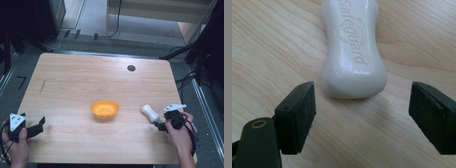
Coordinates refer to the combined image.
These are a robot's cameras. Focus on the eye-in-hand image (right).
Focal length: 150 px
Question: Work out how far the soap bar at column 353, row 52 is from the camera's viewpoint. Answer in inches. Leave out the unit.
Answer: 4.3

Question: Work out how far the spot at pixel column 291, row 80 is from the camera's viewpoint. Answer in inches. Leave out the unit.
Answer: 5.4

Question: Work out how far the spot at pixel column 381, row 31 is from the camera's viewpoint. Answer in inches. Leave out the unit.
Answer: 5.8

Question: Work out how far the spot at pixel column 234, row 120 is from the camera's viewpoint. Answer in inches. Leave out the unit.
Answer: 5.1

